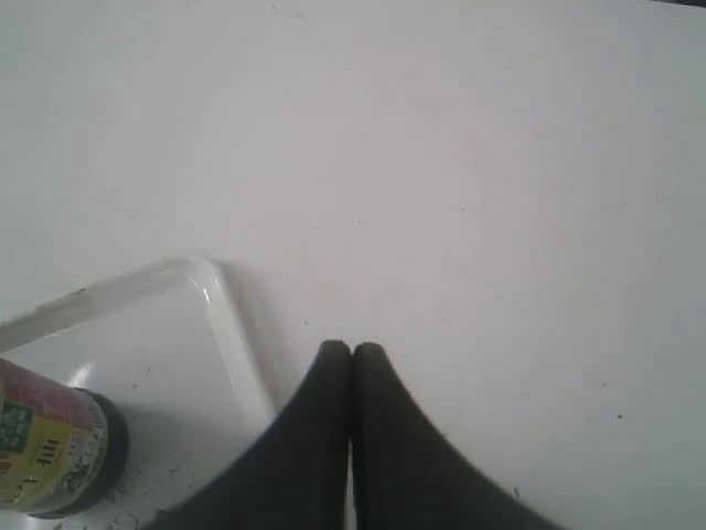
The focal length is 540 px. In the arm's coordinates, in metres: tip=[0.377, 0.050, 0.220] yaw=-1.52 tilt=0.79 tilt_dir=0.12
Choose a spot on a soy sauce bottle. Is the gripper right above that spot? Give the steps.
Soy sauce bottle: at (50, 453)
Spot straight below the gripper: (365, 453)
Gap right in the picture ≈ -0.132 m
Gap up in the picture ≈ -0.007 m
Picture right, in the arm's axes = (cos(yaw), sin(yaw)) = (cos(-1.52), sin(-1.52)) = (0.051, -0.999)
Picture up, in the arm's axes = (-sin(yaw), cos(yaw)) = (0.999, 0.051)
Move = gap right × picture right + gap up × picture up = -0.132 × (0.051, -0.999) + (-0.007) × (0.999, 0.051) = (-0.014, 0.132) m
Target = tip + move = (0.377, 0.050) + (-0.014, 0.132) = (0.363, 0.182) m
Distance to move = √((-0.014)² + 0.132²) = 0.133 m
Lined up (within 0.02 m)? 0.133 ≥ 0.02, so no
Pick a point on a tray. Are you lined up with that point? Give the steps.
Tray: at (226, 320)
Spot straight below the gripper: (365, 453)
Gap right in the picture ≈ -0.088 m
Gap up in the picture ≈ 0.077 m
Picture right, in the arm's axes = (cos(yaw), sin(yaw)) = (cos(-1.52), sin(-1.52)) = (0.051, -0.999)
Picture up, in the arm's axes = (-sin(yaw), cos(yaw)) = (0.999, 0.051)
Move = gap right × picture right + gap up × picture up = -0.088 × (0.051, -0.999) + 0.077 × (0.999, 0.051) = (0.072, 0.092) m
Target = tip + move = (0.377, 0.050) + (0.072, 0.092) = (0.449, 0.142) m
Distance to move = √(0.072² + 0.092²) = 0.117 m
Lined up (within 0.02 m)? 0.117 ≥ 0.02, so no
